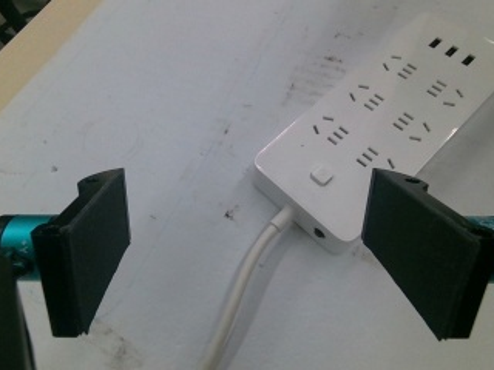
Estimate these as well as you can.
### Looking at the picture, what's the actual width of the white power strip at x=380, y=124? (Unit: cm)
8.7

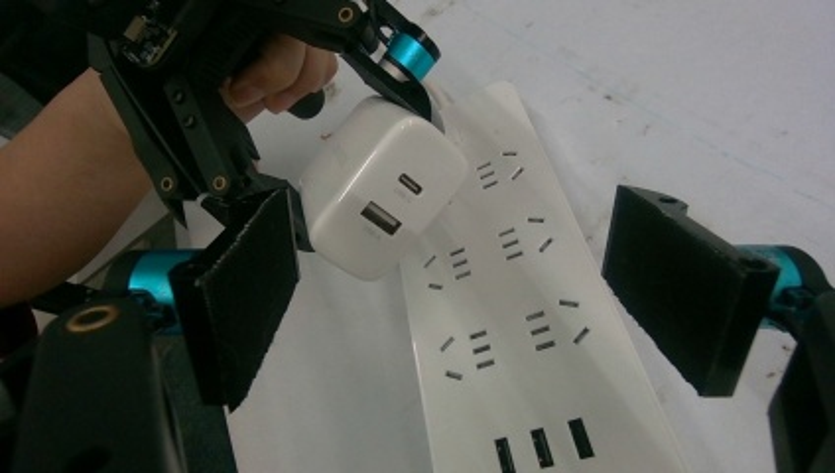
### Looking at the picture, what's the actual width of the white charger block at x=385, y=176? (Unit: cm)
4.7

